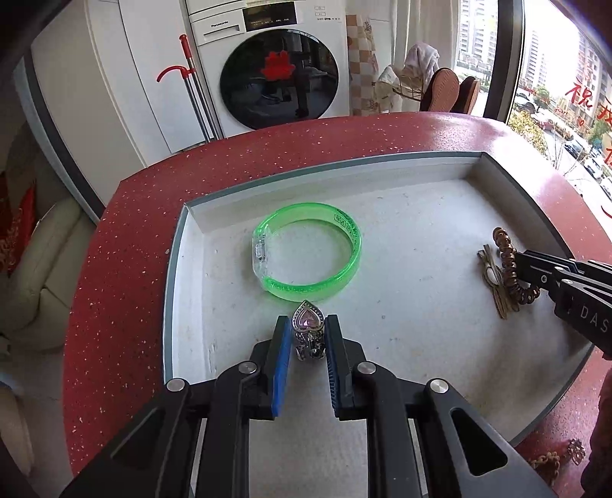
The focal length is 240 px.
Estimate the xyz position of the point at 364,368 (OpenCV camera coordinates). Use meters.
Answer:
(0.020, 0.037, 0.075)

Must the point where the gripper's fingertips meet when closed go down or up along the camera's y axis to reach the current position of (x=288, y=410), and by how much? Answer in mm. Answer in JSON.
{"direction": "down", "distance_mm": 44}

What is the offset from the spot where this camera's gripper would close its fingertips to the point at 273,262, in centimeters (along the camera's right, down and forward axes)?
(-2.4, -3.4, 3.1)

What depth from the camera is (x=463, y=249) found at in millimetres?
152

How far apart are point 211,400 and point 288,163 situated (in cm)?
23.2

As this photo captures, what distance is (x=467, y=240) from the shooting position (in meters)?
0.156

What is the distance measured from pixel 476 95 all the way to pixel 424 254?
0.878m

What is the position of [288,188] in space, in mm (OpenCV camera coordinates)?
(-16, -56, 174)

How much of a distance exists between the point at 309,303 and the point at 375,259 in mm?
55

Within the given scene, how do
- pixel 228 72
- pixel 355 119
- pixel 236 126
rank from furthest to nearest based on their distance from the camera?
pixel 236 126
pixel 228 72
pixel 355 119

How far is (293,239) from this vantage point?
0.561ft

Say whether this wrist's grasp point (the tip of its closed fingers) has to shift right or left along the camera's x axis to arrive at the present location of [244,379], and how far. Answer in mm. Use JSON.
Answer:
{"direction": "left", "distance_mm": 21}

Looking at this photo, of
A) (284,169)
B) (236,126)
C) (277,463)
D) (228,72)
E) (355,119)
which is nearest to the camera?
(277,463)

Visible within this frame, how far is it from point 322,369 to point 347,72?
116.2cm

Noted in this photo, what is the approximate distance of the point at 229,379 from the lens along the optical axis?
0.068 m

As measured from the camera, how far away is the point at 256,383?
72 millimetres

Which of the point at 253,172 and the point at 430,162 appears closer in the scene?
the point at 430,162

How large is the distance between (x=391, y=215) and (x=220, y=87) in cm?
95.7

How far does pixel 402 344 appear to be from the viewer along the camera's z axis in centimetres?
12.1

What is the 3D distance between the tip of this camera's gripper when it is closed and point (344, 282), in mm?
33

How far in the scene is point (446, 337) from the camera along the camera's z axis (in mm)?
119

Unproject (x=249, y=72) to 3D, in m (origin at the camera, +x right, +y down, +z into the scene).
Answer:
(-0.234, -0.750, 0.690)

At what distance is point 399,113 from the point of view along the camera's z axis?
0.307m

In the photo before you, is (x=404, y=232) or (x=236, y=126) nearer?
(x=404, y=232)

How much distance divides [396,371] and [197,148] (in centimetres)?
36.6

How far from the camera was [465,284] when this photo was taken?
13.6 centimetres

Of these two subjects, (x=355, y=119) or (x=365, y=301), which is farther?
(x=355, y=119)
